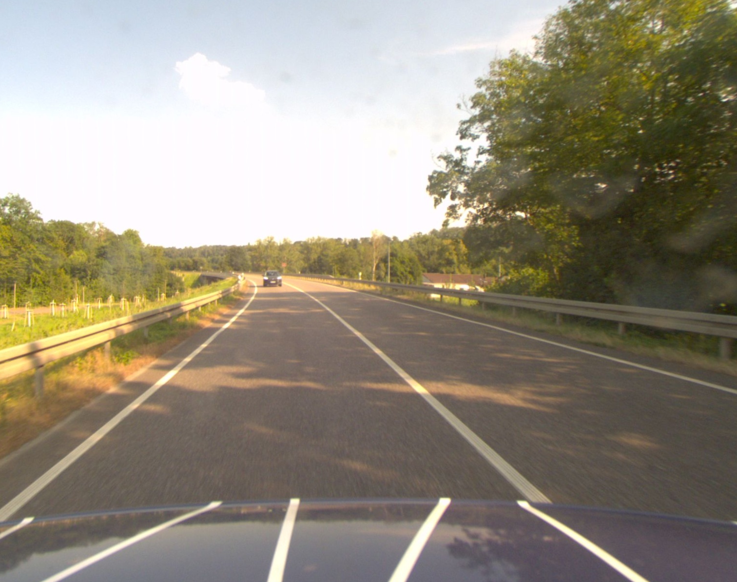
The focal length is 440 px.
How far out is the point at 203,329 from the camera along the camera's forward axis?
12.2 metres

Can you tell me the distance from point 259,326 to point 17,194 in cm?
8279

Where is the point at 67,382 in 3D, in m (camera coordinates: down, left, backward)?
(1.38, 4.62, -5.92)

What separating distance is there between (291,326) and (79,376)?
7.08 metres

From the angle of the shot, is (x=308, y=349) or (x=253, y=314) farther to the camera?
(x=253, y=314)

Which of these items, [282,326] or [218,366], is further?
[282,326]

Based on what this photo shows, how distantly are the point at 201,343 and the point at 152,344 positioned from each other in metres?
1.28

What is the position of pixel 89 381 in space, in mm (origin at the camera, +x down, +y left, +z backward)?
(1424, 4458, -6217)

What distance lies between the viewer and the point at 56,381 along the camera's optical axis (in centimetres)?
592

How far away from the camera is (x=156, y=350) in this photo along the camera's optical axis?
8546mm

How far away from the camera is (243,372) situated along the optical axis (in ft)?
23.4

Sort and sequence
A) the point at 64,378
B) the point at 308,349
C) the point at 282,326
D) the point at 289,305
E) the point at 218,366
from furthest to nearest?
1. the point at 289,305
2. the point at 282,326
3. the point at 308,349
4. the point at 218,366
5. the point at 64,378

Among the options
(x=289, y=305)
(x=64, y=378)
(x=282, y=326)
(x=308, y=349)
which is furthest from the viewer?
(x=289, y=305)

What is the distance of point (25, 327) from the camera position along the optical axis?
36.5 meters

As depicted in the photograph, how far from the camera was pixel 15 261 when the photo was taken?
6242cm

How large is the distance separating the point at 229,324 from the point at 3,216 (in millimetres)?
79297

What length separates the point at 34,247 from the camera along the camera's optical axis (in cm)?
6572

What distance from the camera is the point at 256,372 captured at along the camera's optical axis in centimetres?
720

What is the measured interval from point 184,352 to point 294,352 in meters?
2.36

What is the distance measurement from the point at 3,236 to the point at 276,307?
7125 centimetres

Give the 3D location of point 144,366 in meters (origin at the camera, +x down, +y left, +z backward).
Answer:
(1.35, 4.11, -7.23)

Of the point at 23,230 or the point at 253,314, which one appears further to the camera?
the point at 23,230

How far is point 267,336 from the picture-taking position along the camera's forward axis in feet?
36.0
